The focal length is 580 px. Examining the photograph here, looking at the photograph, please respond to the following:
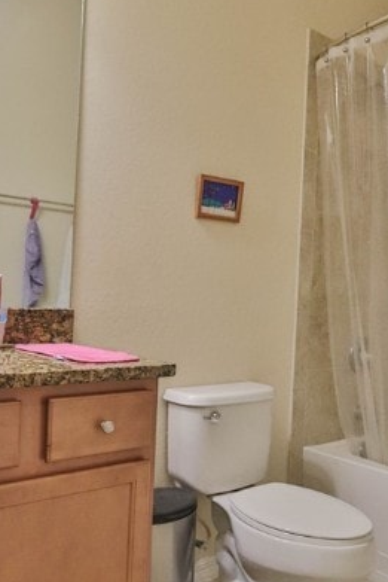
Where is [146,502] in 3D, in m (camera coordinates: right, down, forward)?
(-0.10, 0.46, 1.28)

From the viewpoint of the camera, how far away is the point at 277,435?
2277 mm

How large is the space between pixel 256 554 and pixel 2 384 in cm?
92

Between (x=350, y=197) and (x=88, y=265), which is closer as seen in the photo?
(x=88, y=265)

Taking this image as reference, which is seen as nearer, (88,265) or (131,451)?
(131,451)

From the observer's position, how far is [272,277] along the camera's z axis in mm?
2247

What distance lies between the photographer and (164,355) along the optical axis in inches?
76.2

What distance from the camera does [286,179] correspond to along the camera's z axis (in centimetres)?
227

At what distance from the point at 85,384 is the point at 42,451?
15cm

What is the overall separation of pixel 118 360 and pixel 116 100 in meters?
0.88

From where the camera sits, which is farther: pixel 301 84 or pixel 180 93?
pixel 301 84

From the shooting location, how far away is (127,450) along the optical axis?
1.26 meters

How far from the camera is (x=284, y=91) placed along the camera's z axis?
224 centimetres

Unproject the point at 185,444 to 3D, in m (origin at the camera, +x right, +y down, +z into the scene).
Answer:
(-0.03, 0.49, 1.85)

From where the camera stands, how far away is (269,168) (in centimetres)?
222

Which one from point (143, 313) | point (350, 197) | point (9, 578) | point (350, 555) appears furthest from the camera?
point (350, 197)

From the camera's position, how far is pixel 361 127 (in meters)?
2.18

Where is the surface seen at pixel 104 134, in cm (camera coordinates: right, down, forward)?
(-27, -47, 176)

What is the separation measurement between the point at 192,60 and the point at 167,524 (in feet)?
4.84

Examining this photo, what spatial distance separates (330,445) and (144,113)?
147 centimetres

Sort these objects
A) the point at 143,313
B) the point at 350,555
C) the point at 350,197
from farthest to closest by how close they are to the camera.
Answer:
the point at 350,197 > the point at 143,313 > the point at 350,555

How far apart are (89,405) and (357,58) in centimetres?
171

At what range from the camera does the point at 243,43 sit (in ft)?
6.89
